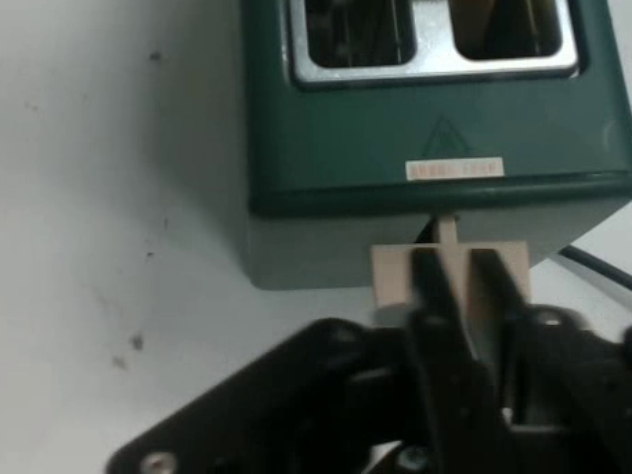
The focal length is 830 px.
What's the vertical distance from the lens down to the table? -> It's 41.7 cm up.
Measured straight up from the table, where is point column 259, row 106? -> It's 16.4 cm up.
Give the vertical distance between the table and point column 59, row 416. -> Its height is 0.0 cm.
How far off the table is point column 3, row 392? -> Its height is 0.0 cm.
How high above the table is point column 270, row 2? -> Its height is 16.6 cm.
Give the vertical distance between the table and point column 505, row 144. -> It's 16.6 cm up.
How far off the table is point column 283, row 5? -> It's 16.7 cm up.
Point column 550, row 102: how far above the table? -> It's 16.6 cm up.
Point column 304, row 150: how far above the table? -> Its height is 16.5 cm.
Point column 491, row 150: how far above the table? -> Its height is 16.6 cm.
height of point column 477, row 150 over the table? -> It's 16.6 cm up.
